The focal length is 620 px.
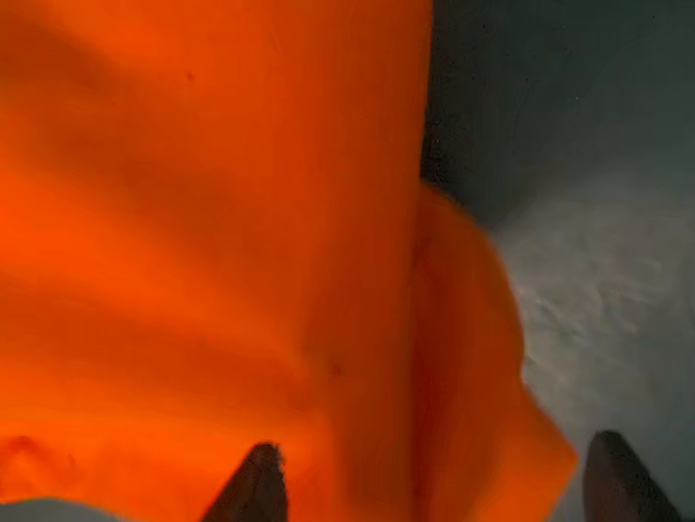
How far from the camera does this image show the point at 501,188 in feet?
0.534

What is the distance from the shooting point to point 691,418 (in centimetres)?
17.3

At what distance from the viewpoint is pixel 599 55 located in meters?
0.148

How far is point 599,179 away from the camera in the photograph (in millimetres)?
157

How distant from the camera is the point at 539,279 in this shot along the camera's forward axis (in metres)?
0.168

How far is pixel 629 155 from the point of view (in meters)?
0.154

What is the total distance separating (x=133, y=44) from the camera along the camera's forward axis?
14.4 cm

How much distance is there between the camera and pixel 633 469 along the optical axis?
0.273 feet

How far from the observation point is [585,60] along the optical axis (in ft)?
0.489

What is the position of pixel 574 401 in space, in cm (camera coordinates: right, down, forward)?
(6.5, 3.6, 17.7)
